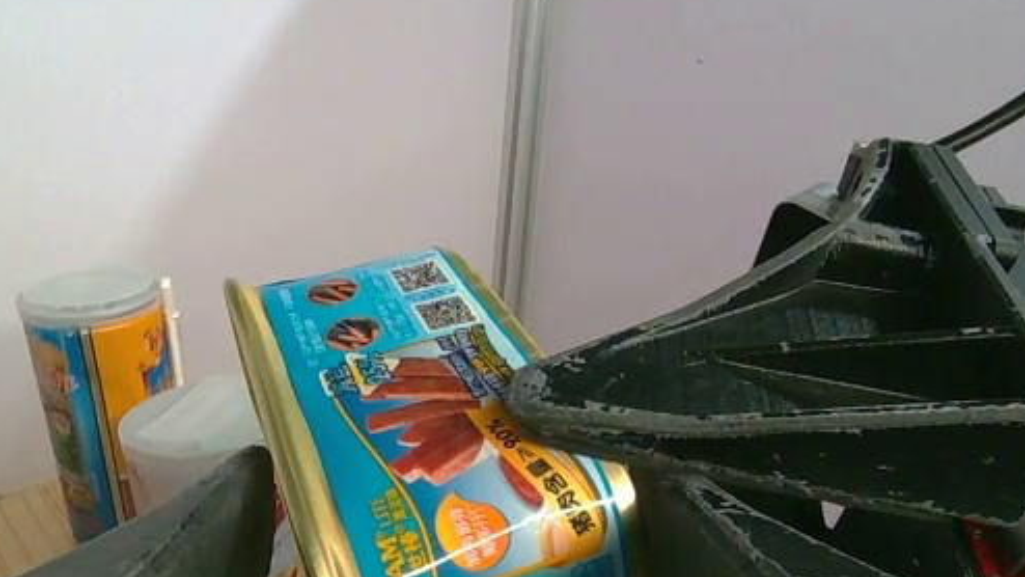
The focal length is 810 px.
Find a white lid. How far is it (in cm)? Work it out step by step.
Pixel: (88, 295)
Opposite edges: (17, 306), (159, 286)
Span in pixels = sqrt((159 - 17)^2 + (306 - 286)^2) = 143 px
True span: about 6.5 cm
Distance = focal length * true span / span in pixels = 810 * 6.5 / 143 = 36.8 cm
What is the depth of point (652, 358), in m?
0.14
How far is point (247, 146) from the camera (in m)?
0.66
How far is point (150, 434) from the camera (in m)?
0.31
